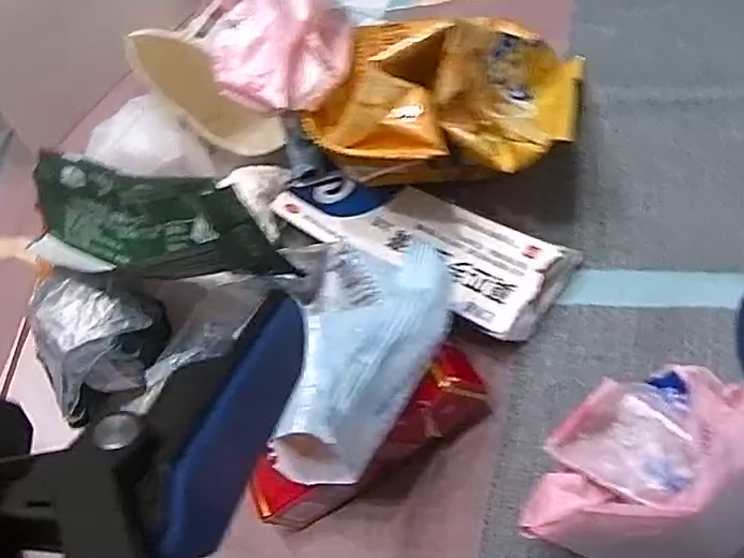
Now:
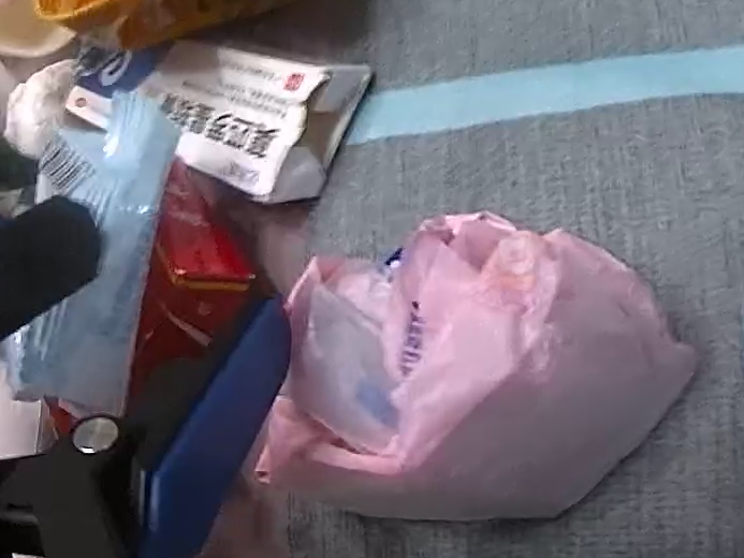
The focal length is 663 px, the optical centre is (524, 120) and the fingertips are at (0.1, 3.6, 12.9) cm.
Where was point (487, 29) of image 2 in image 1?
[673, 236]
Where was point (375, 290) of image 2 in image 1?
[656, 405]
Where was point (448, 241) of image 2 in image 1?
[702, 383]
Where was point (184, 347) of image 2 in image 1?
[417, 435]
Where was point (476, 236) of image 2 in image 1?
[709, 382]
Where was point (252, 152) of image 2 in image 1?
[491, 298]
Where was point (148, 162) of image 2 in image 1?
[440, 296]
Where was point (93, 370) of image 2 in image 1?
[362, 439]
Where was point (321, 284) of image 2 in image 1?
[622, 399]
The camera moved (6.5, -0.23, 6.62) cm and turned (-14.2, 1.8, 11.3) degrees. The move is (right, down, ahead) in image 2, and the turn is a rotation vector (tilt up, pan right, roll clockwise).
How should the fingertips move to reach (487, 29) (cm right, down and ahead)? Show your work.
Match in image 1: (673, 236)
Lens distortion: small
Corrected for the turn = (673, 236) rotated by (14.2, -1.8, -11.3) degrees = (654, 42)
Shift in x = 654 − 487 = 167 px
Pixels from centre = 654 − 524 = 130 px
Depth = (focal length × move right − pixels from centre × move ahead) / shift = (663 × 6.5 − 130 × 6.62) / 167 = (4309.5 − 860.6) / 167 = 3448.9 / 167 = 20.7 cm
Right of the camera = (x − centre x) × depth / focal length = (487 − 524) × 20.7 / 663 = -1.2 cm
Down from the camera = (y − centre y) × depth / focal length = (29 − 120) × 20.7 / 663 = -2.8 cm
Offset = (right, down, depth) − fingertips = (-1.2, -2.8, 20.7) − (0.1, 3.6, 12.9) = (-1.3, -6.4, 7.8) cm
Would closing now pinch that exact spot? no
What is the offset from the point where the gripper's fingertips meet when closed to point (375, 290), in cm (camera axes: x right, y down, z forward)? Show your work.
Match in image 1: (656, 405)
Lens distortion: too large to triangulate
Depth ≈ 11.0 cm
Right of the camera ≈ -2.6 cm
Down from the camera ≈ 2.9 cm
Offset = (right, down, depth) − fingertips = (-2.6, 2.9, 11.0) − (0.1, 3.6, 12.9) = (-2.7, -0.7, -1.9) cm
Would closing now pinch that exact spot? maybe
